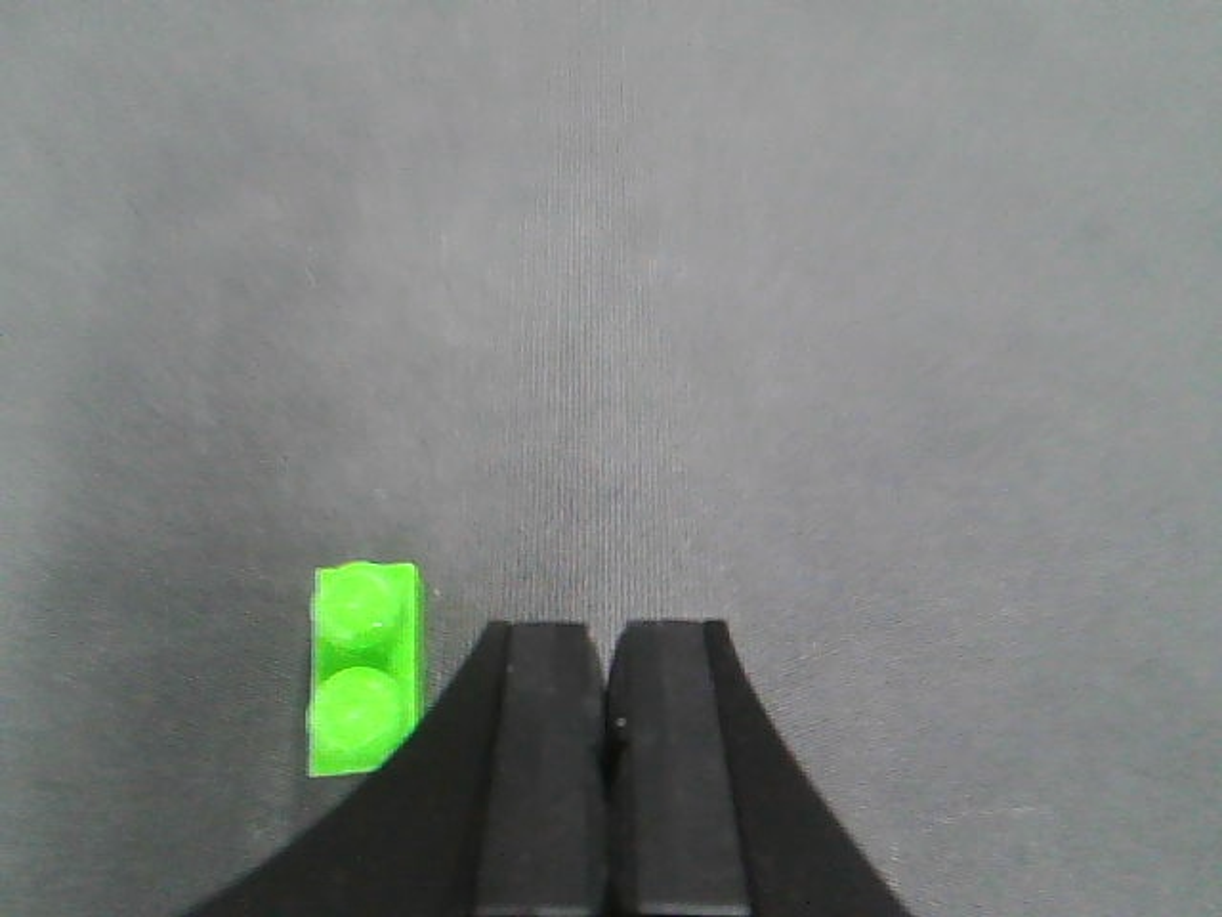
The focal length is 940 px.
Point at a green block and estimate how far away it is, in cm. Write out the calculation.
Pixel: (367, 610)
Endpoints: (312, 668), (424, 668)
Size in pixels = 424 - 312 = 112 px
Real size ≈ 3.7 cm
Depth = focal length · real size / size in pixels = 940 · 3.7 / 112 = 31.1 cm
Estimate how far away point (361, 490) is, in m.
0.354
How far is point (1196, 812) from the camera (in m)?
0.332
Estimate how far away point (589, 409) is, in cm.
36.8
